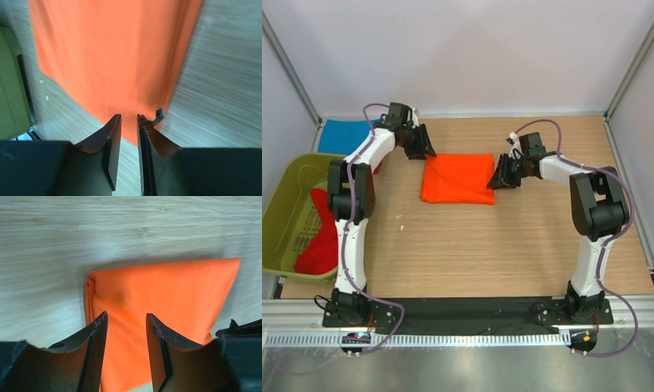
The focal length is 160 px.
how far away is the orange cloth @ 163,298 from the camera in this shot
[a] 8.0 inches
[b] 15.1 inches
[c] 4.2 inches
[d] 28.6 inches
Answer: a
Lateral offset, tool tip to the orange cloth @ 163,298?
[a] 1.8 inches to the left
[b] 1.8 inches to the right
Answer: b
